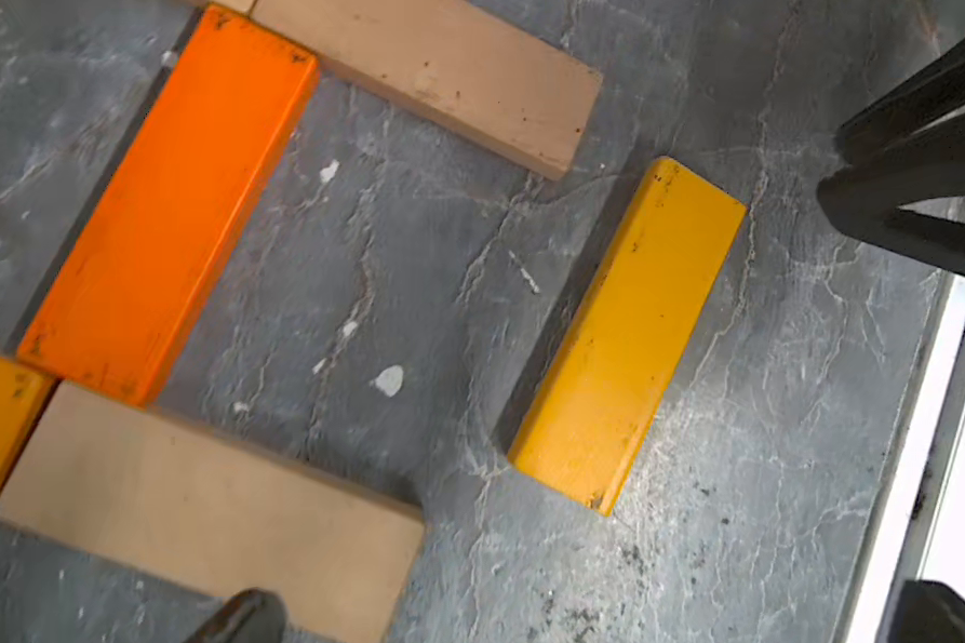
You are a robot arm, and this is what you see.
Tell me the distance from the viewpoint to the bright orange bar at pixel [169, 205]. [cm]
17.3 centimeters
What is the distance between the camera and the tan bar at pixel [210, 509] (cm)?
16.7 centimeters
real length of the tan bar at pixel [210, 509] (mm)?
89 millimeters
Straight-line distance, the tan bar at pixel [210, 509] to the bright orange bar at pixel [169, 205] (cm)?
6.7 centimeters
